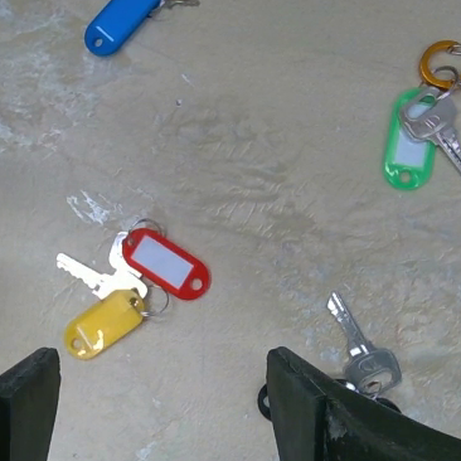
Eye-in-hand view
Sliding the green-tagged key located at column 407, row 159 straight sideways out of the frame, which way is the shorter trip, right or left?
right
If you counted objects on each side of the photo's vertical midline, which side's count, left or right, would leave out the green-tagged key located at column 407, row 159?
left
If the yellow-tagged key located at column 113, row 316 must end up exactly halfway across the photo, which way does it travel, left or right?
right
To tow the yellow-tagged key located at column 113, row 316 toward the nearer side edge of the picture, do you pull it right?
no
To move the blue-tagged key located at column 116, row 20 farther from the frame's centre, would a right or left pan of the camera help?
right
